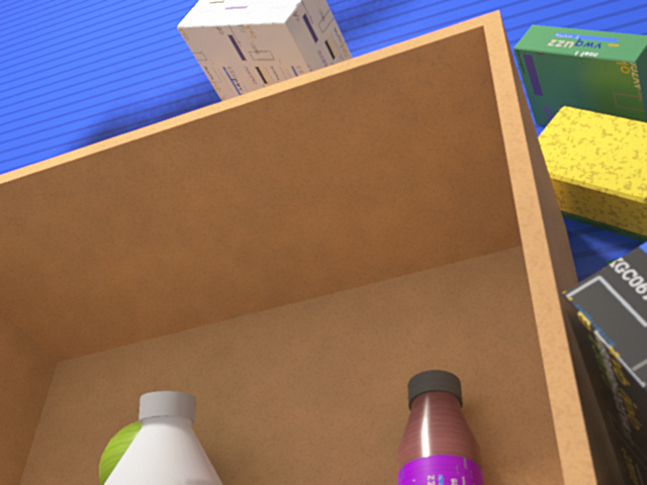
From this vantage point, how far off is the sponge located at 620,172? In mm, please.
502
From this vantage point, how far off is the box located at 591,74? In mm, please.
546
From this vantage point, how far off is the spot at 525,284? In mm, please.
522
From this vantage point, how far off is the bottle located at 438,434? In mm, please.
426
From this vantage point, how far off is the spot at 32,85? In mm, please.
1025
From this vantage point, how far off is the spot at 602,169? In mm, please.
509
